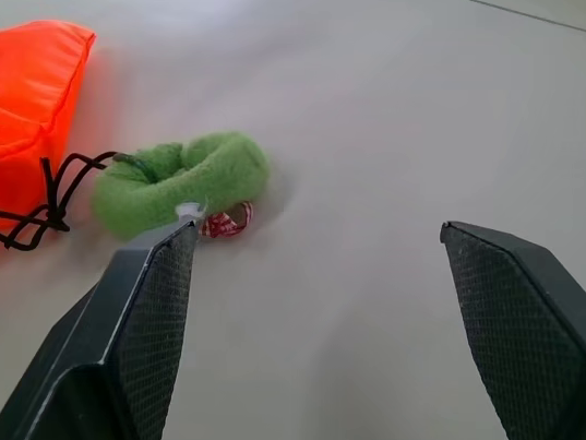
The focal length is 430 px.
Q1. what is distance of the spot at [99, 206] to the camera
I need it in centimetres. No need to be exact. Answer in a sentence.
A1. Its depth is about 18 centimeters.

Q2. distance from camera to the spot at [16, 49], in centimetres? No need to be exact. Tell me briefly.
A2. Around 24 centimeters.

Q3. For this image, determine the depth of the spot at [25, 78]. I need it in centimetres. No need to be exact. Tell me briefly.
A3. Looks like 22 centimeters.

Q4. How long would a straight line from the spot at [299, 237] to the spot at [25, 78] be, in centimetres? No need to be exact. Tell me briefly.
A4. approx 18 centimeters

Q5. From this vantage point, how far off is the spot at [44, 139], in centimetres? No need to be exact. Tell me briefly.
A5. Close to 19 centimeters.

Q6. Estimate the camera's range to the spot at [28, 245]. I need it in centimetres. No need to be exact. Tell me briefly.
A6. Somewhere near 18 centimeters.

Q7. I need the actual distance from the spot at [99, 206] to the spot at [14, 253], not the on-screen one. I need it in centimetres. No need to be exact. Tell me briefly.
A7. 4 centimeters or so.

